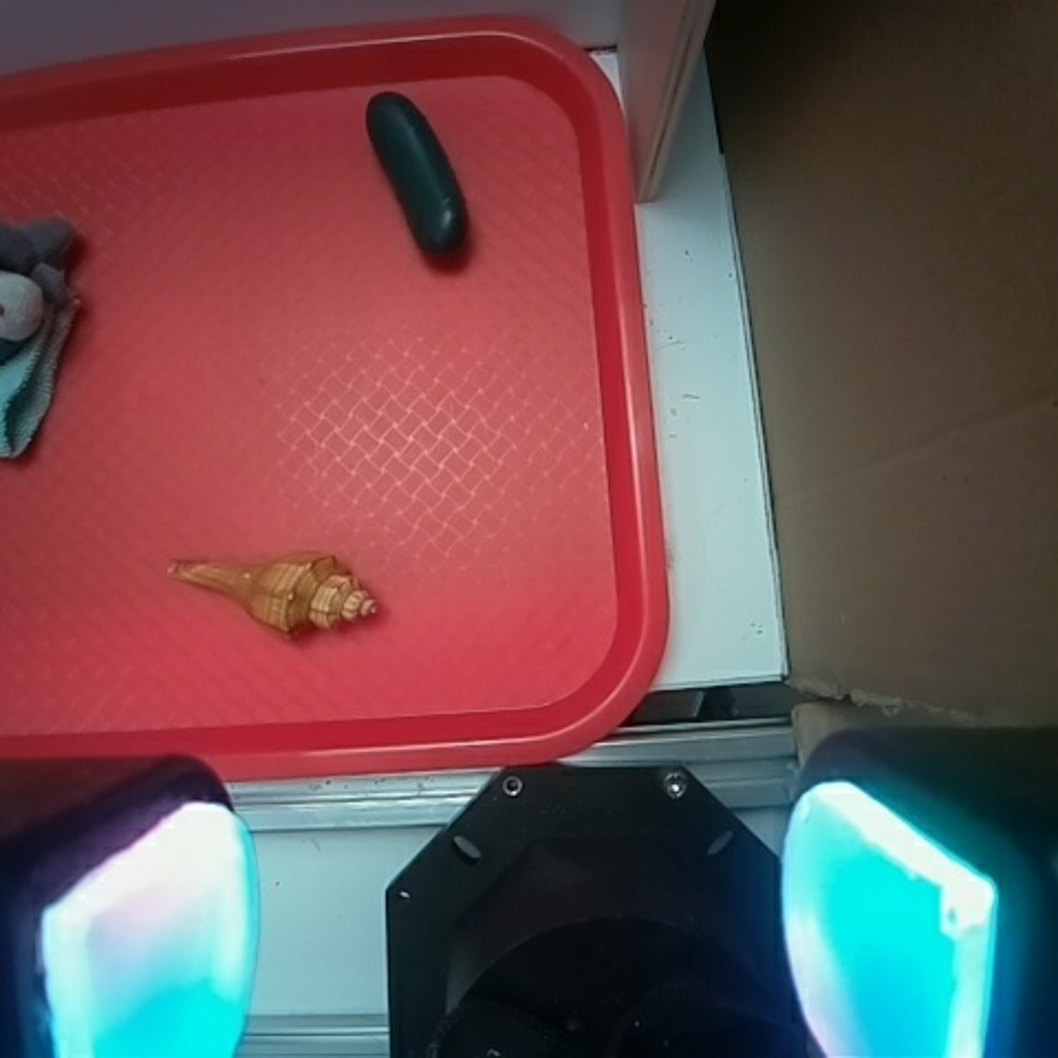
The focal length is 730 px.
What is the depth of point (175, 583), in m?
0.33
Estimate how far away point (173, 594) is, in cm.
32.8
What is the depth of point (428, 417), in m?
0.34
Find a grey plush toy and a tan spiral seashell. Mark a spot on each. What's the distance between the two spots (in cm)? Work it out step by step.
Grey plush toy: at (5, 270), depth ~ 31.5 cm
Tan spiral seashell: at (298, 594), depth ~ 31.2 cm
Difference across the image ~ 20.0 cm
Depth difference = 31.5 - 31.2 = 0.3 cm
Total distance = sqrt(difference across the image**2 + depth difference**2) = sqrt(20.0**2 + 0.3**2) = 20.0 cm
